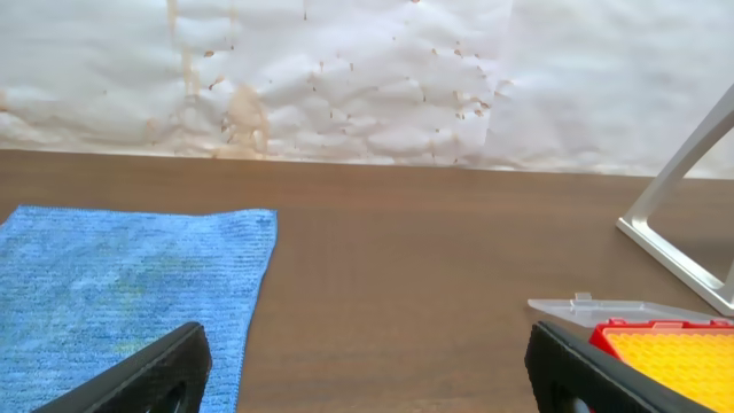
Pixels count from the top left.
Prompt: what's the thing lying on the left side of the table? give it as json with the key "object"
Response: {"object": "blue cloth"}

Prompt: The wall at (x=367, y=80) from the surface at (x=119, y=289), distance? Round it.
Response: About 42 centimetres apart.

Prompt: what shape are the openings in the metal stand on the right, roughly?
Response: roughly triangular

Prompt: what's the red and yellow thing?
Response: it's a plastic box with a red rim and a yellow gridded top, maybe a pipette tip box.

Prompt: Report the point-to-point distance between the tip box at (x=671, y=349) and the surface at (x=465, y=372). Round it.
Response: Roughly 14 centimetres in a straight line.

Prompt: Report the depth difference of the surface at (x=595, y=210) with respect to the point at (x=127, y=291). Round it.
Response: About 21 centimetres further away.

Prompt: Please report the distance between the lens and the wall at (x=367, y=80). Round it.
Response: 57 centimetres from the camera.

